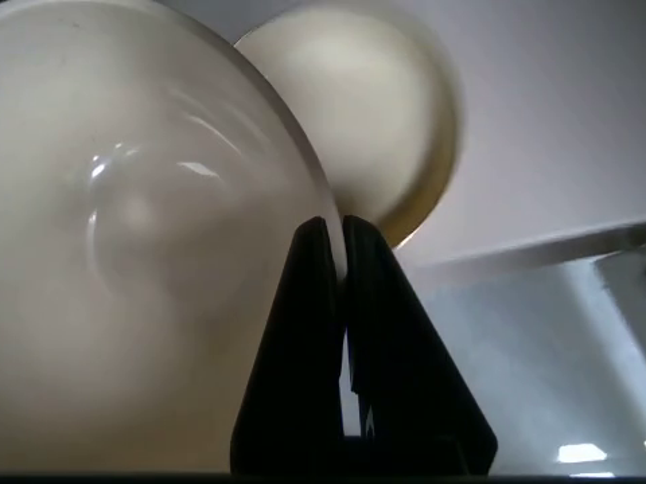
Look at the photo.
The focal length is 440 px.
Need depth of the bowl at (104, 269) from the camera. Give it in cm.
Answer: 19.0 centimetres
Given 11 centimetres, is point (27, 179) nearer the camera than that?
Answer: No
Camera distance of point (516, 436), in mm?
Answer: 539 millimetres
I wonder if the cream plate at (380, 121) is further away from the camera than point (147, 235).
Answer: Yes
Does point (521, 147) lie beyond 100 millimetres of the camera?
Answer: Yes
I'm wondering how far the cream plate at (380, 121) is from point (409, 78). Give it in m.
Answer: 0.031 metres
